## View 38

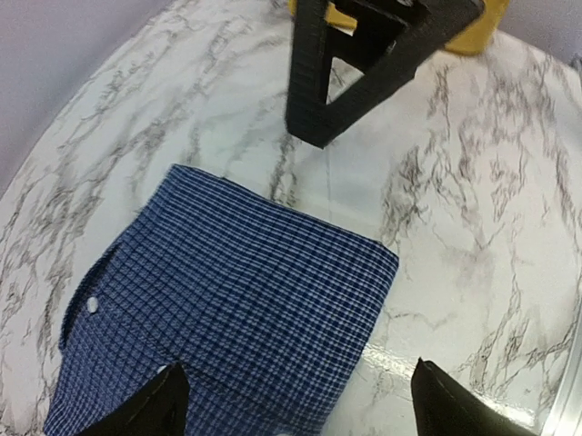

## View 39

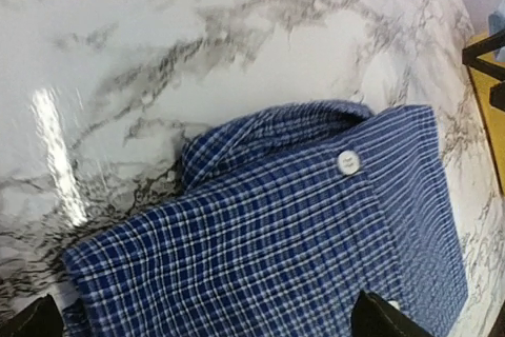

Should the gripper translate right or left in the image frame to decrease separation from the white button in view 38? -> left
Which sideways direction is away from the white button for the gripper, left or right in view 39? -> left
